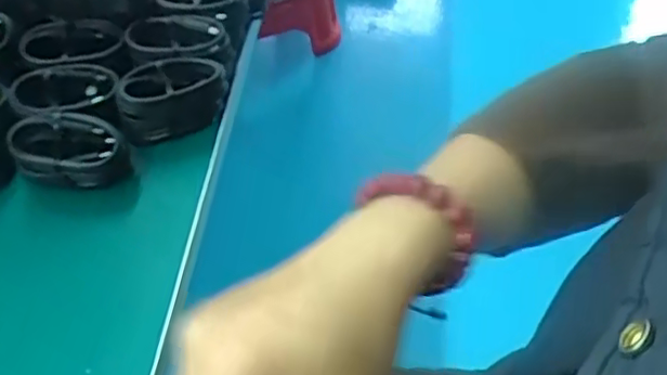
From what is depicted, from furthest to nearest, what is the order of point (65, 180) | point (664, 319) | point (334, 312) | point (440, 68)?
point (440, 68)
point (65, 180)
point (334, 312)
point (664, 319)

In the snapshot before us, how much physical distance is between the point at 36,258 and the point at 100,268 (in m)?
0.046

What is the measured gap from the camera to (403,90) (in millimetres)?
1520

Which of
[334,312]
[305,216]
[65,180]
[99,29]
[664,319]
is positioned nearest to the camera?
[664,319]

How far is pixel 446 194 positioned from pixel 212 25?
280 millimetres

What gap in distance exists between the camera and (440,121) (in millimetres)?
1599

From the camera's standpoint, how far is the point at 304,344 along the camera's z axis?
0.218 metres

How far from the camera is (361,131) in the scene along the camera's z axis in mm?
1560

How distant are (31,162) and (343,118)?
3.683 feet

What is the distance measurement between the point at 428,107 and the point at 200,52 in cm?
114.1

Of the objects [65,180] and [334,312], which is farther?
[65,180]

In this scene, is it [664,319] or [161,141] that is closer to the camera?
[664,319]

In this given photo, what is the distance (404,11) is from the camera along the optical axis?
1328 millimetres

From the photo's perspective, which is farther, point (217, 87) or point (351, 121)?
point (351, 121)

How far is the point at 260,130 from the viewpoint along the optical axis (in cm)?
146.7

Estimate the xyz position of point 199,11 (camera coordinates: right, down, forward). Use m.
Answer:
(-0.097, -0.128, 0.491)

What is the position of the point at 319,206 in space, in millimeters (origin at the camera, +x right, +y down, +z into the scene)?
(-33, 46, 1641)

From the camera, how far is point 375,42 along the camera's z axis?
4.559 feet

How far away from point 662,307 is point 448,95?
1.404 metres

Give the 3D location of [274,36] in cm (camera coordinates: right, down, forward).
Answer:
(-11.7, -29.9, 133.9)

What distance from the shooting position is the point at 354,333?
0.225 m

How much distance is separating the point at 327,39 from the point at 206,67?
3.032 ft

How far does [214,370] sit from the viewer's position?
21.1 cm
